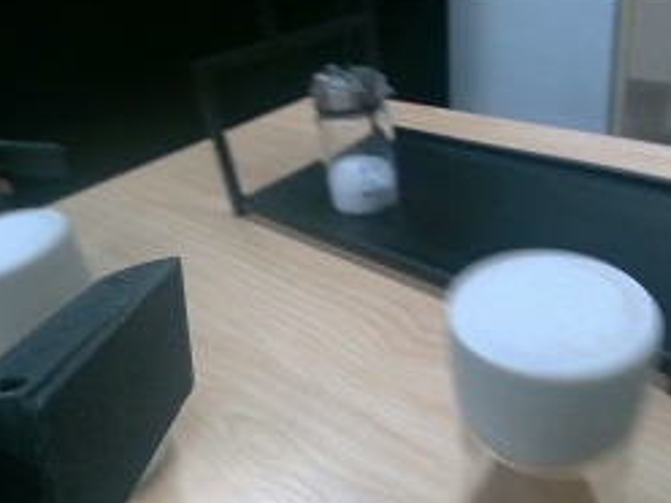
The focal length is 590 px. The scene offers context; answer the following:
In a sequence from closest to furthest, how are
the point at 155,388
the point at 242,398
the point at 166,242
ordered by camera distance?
the point at 155,388 < the point at 242,398 < the point at 166,242

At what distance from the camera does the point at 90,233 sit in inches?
24.28

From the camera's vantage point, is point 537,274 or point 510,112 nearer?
point 537,274

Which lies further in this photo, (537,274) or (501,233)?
(501,233)

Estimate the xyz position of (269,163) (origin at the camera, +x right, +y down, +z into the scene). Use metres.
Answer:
(-0.076, -0.104, 0.705)

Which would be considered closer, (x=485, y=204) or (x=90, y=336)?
(x=90, y=336)

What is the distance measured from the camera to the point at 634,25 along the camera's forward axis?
5.146 feet

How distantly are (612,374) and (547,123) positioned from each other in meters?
1.952

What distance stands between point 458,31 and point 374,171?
1683 mm

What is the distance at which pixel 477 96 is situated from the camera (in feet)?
6.765

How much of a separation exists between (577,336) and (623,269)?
0.281 metres

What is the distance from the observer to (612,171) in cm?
49.9

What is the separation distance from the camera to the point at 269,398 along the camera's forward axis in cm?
36.0

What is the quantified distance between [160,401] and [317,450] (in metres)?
0.244

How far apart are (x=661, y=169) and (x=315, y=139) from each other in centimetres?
41.1

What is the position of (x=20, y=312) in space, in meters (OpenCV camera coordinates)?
(-0.128, 0.025, 0.254)

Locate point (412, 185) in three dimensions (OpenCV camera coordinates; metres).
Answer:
(0.075, -0.064, 0.563)

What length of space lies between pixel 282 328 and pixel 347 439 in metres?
0.119

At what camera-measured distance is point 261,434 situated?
33.6 centimetres

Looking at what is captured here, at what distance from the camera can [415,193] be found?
54.7 centimetres

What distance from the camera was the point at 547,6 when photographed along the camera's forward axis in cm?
172.8

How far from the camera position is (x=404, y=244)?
18.26 inches

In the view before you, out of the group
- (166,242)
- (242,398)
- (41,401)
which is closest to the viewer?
(41,401)
